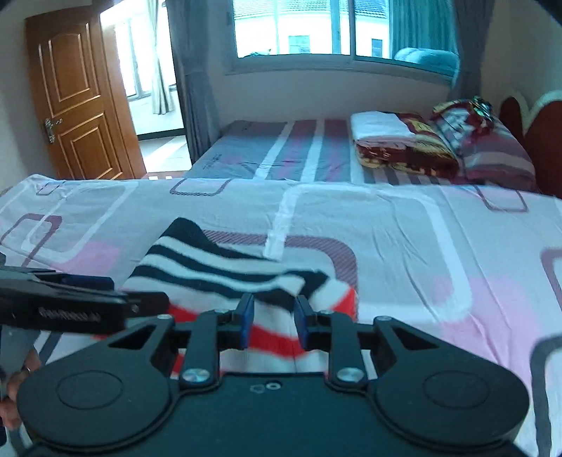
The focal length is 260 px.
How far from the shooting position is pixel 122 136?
76.48 inches

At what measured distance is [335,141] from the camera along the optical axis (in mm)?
1347

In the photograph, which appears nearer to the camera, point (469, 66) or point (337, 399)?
point (337, 399)

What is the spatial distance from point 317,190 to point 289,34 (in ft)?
5.890

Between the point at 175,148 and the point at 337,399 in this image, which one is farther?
the point at 175,148

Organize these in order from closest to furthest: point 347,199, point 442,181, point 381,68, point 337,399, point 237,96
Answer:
point 337,399, point 347,199, point 442,181, point 381,68, point 237,96

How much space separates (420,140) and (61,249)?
134.0 cm

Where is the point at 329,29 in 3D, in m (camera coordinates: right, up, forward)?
(0.376, 1.559, 1.410)

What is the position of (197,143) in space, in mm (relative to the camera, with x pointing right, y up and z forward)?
(-576, 727, 1738)

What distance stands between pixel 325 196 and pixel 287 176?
0.671 m

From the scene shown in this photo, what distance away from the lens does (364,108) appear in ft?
5.065

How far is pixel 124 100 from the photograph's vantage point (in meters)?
1.876

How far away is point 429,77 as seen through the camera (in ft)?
4.312

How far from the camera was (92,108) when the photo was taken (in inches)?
60.78

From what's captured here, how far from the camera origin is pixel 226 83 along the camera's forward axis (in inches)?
61.50

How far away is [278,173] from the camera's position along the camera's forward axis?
42.28 inches

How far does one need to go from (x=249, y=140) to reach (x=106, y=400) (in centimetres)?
152.0

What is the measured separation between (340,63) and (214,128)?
39.29 inches

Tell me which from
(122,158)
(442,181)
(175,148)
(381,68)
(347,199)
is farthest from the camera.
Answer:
(175,148)

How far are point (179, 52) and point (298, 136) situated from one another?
40.33 inches

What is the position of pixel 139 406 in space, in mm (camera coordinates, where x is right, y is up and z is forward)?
(-30, -35, 43)

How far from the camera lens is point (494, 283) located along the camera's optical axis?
0.819ft

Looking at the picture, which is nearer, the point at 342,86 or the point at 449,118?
the point at 449,118
